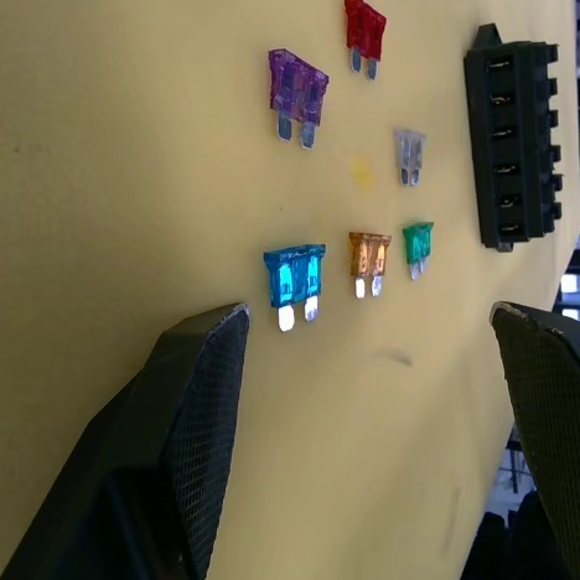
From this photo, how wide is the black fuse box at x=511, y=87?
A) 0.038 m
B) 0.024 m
A
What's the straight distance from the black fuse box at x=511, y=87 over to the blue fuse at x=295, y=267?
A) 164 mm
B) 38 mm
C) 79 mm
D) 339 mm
A
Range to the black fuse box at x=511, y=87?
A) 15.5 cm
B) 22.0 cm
B
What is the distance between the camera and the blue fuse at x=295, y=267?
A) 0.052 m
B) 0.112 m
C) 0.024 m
B
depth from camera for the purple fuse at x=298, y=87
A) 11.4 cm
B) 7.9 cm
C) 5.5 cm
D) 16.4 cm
A
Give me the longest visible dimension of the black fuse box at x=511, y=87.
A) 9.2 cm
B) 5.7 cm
A
